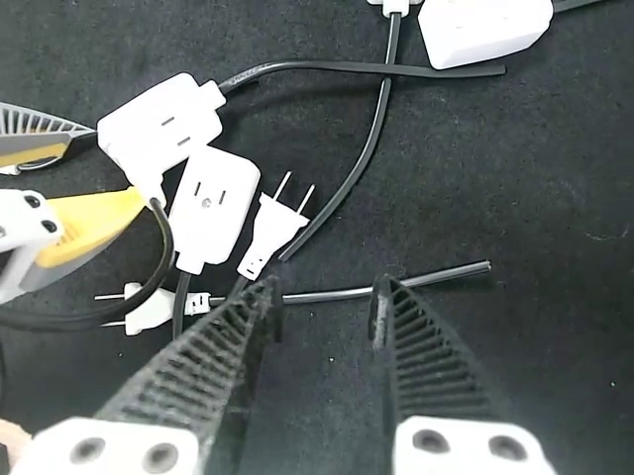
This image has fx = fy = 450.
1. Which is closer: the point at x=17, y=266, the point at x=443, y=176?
Pretty sure it's the point at x=17, y=266.
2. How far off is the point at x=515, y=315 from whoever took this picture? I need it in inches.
Depth: 7.8 in.
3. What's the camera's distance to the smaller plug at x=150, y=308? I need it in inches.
Roughly 8.1 in from the viewpoint.
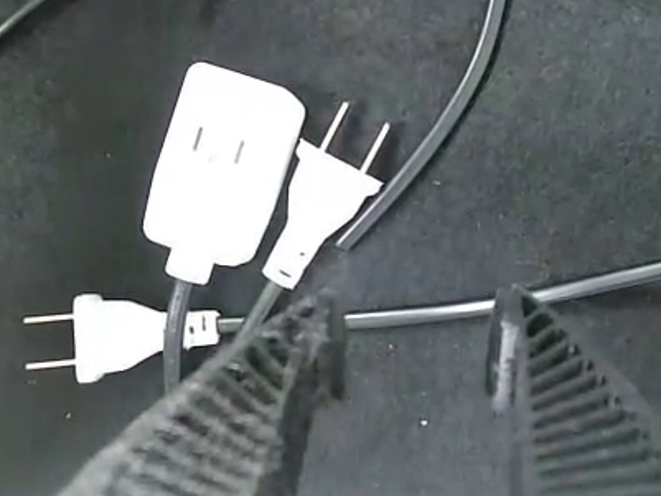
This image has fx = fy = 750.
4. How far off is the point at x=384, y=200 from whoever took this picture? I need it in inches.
Depth: 8.0 in.
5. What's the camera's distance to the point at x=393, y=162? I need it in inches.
Roughly 8.1 in from the viewpoint.
